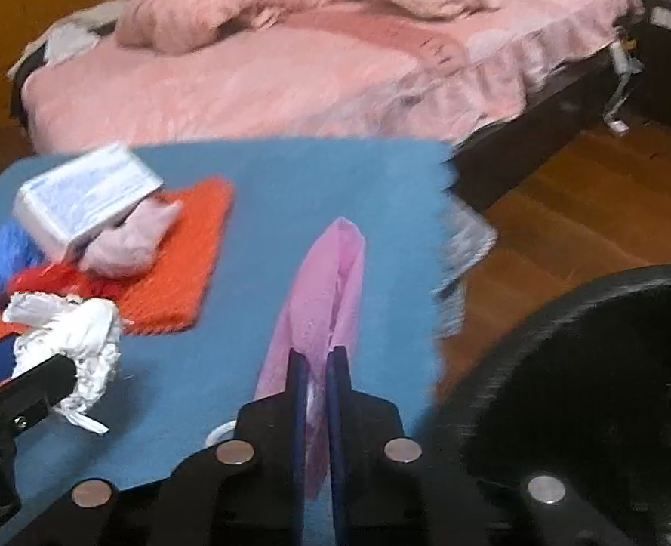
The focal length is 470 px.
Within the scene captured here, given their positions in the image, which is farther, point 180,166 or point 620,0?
point 620,0

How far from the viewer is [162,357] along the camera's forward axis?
10.57 inches

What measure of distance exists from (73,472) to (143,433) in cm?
5.0

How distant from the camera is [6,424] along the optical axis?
0.392 ft

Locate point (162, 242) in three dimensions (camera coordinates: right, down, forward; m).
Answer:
(-0.128, -0.022, 0.328)

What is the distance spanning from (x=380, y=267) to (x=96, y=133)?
585 millimetres

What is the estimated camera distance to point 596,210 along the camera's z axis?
1065mm

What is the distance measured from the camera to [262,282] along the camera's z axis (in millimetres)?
307

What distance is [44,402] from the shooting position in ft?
0.460

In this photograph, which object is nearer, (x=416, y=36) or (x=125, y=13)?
(x=416, y=36)

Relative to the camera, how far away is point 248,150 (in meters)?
0.438

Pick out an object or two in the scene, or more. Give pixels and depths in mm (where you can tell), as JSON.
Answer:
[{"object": "pink pouch", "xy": [326, 302]}, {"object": "bed", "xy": [315, 83], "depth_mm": 701}, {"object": "wooden floor", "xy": [617, 226], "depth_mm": 1010}]

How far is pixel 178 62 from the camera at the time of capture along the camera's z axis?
0.893 meters

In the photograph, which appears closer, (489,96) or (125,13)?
(489,96)

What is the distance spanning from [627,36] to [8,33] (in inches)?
128.60

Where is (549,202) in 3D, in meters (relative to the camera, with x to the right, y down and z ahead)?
(0.561, -0.177, 1.110)

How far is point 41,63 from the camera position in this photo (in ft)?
4.152

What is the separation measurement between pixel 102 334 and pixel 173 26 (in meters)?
0.954
